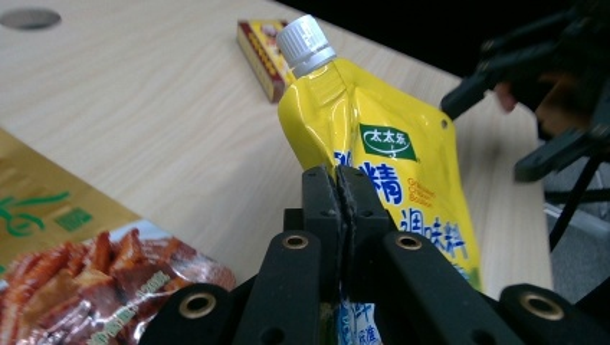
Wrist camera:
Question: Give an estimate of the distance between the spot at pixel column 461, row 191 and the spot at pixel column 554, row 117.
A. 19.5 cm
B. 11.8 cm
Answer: B.

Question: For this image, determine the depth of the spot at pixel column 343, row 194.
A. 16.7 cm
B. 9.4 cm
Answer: B.

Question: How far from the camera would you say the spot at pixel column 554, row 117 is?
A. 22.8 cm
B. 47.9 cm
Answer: A.

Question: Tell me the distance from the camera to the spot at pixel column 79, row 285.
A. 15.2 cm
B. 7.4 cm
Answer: A.

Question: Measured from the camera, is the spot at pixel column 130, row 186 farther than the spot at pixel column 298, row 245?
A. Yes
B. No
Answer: A.

